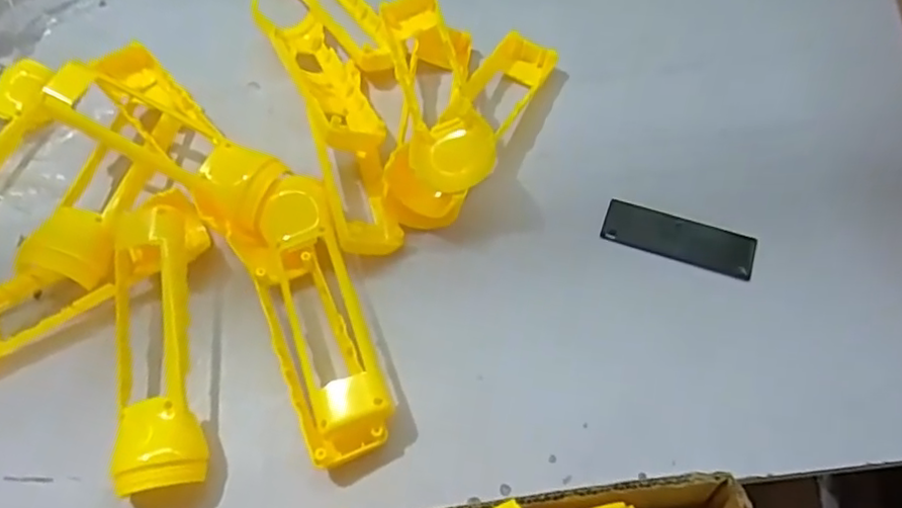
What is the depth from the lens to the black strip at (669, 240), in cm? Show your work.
Opposite edges: (604, 217), (754, 260)
True span across the view ≈ 9.7 cm
Span in pixels = √((754 − 604)² + (260 − 217)²) = 156 px
Focal length ≈ 650 px
Distance = focal length × true span / span in pixels = 650 × 9.7 / 156 = 40.4 cm
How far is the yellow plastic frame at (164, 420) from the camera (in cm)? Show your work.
Opposite edges: (161, 205), (161, 487)
True span across the view ≈ 16.5 cm
Span in pixels = 487 − 205 = 282 px
Distance = focal length × true span / span in pixels = 650 × 16.5 / 282 = 38.0 cm
